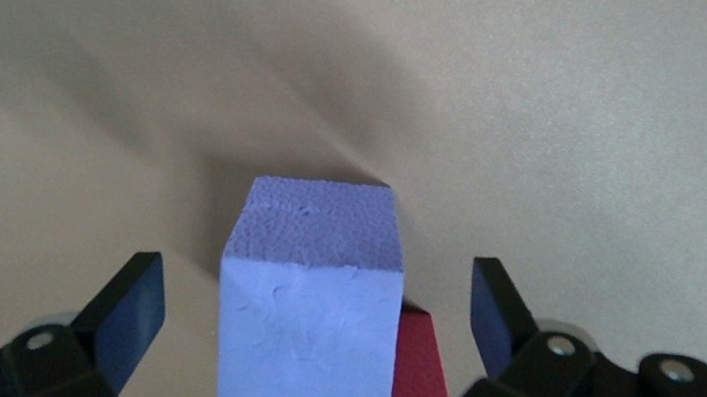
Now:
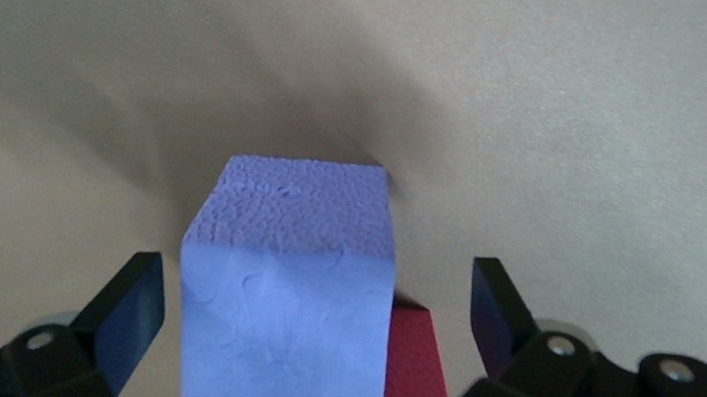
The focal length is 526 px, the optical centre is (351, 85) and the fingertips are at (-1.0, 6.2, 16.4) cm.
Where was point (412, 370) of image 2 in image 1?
[416, 369]
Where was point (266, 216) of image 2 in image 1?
[292, 234]
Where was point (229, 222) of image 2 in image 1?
[260, 239]
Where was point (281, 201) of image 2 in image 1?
[303, 220]
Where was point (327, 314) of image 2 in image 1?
[345, 320]
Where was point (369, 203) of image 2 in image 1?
[380, 222]
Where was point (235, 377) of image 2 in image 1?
[265, 372]
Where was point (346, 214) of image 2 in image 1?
[360, 232]
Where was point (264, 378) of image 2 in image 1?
[289, 373]
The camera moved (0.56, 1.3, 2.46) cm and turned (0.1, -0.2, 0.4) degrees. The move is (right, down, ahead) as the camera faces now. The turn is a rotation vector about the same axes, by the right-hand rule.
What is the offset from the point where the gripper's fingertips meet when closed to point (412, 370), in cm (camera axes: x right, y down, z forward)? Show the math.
Same point in image 1: (416, 369)
Lens distortion: small
Without the rotation = (416, 369) rotated by (-0.1, 0.2, -0.4) degrees = (420, 370)
Parallax in x = 420 - 412 = 8 px, too small to triangulate
Depth ~ 17.5 cm
Right of the camera = (x - centre x) * depth / focal length = (412 - 351) * 17.5 / 526 = 2.0 cm
Down from the camera = (y - centre y) * depth / focal length = (370 - 85) * 17.5 / 526 = 9.5 cm
From the fingertips = (right, down, depth) - fingertips = (2.0, 9.5, 17.5) - (-1.0, 6.2, 16.4) = (3.0, 3.3, 1.1) cm
Between the fingers? no
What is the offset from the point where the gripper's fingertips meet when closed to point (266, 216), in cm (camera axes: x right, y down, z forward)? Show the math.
Same point in image 1: (292, 234)
Lens distortion: small
Without the rotation = (292, 234) rotated by (-0.1, 0.2, -0.4) degrees = (295, 235)
Parallax in x = 295 - 266 = 29 px
Pixels from centre = 295 - 351 = -56 px
Depth = (focal length * move right - pixels from centre * move ahead) / parallax = (526 * 0.56 - (-56) * 2.46) / 29 = (294.56 - (-137.76)) / 29 = 432.32 / 29 = 14.9 cm
Right of the camera = (x - centre x) * depth / focal length = (266 - 351) * 14.9 / 526 = -2.4 cm
Down from the camera = (y - centre y) * depth / focal length = (216 - 85) * 14.9 / 526 = 3.7 cm
From the fingertips = (right, down, depth) - fingertips = (-2.4, 3.7, 14.9) - (-1.0, 6.2, 16.4) = (-1.4, -2.5, -1.5) cm
Between the fingers? no
